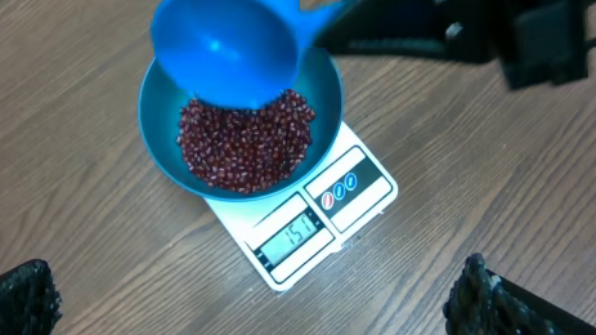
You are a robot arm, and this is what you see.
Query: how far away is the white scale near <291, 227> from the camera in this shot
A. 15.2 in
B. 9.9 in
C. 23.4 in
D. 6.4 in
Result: A. 15.2 in
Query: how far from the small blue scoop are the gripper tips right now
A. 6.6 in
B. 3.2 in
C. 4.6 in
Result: A. 6.6 in
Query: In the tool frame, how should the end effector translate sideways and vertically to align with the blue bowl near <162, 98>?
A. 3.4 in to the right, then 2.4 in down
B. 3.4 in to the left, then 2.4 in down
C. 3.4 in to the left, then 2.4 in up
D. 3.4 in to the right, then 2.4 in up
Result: B. 3.4 in to the left, then 2.4 in down
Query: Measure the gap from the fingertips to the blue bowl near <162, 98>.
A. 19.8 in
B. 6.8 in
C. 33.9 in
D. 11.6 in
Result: D. 11.6 in
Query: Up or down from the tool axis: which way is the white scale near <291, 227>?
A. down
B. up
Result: A. down
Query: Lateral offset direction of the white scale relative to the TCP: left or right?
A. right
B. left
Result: A. right
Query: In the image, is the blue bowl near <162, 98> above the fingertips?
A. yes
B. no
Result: A. yes
